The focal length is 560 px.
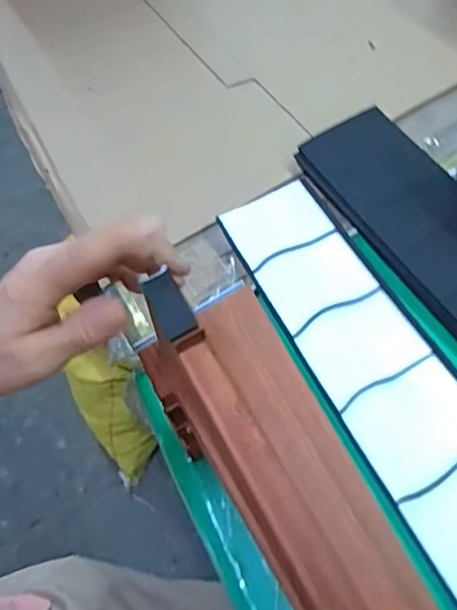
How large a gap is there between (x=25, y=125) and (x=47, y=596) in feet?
1.456

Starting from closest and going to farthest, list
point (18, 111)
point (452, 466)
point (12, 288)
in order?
point (12, 288) → point (452, 466) → point (18, 111)

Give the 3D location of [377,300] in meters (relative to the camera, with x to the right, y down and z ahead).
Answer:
(0.123, -0.010, 0.480)

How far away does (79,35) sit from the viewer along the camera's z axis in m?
0.709

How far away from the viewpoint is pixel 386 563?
0.296m

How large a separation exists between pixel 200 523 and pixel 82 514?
745 millimetres

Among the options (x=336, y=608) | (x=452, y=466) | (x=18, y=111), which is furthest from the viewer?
(x=18, y=111)

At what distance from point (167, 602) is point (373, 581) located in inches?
12.57

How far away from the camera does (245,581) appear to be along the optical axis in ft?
1.358

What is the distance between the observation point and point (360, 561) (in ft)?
0.975

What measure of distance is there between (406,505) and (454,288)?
0.162 meters

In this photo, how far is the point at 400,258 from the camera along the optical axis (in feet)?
1.570

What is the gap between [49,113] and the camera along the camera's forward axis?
0.687m

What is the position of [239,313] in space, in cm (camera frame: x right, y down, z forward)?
(0.7, 0.1, 35.2)

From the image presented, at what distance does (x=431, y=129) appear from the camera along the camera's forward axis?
559 millimetres

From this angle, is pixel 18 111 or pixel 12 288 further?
pixel 18 111

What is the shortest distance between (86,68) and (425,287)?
1.646 ft

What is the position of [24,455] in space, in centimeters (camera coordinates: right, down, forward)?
(-38.6, 25.9, 116.0)

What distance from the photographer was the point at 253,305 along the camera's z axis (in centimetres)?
35.3

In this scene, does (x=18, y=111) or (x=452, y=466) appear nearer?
(x=452, y=466)

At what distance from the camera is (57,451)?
1.145 meters

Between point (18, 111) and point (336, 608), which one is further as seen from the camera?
point (18, 111)

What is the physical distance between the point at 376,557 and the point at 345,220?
0.975 feet
